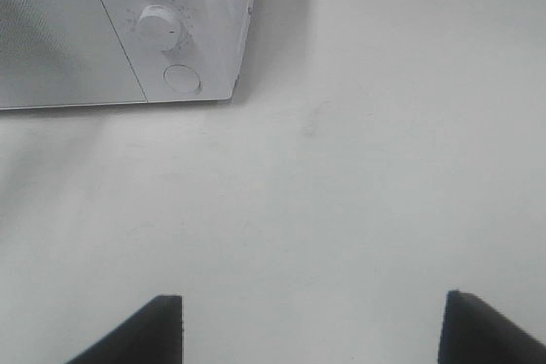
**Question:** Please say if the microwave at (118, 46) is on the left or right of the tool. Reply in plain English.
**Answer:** From the hand's current position, the microwave at (118, 46) is to the left.

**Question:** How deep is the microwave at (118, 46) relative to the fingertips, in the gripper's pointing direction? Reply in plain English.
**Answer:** For the fingertips to be even with the microwave at (118, 46), the arm must advance 15.0 in.

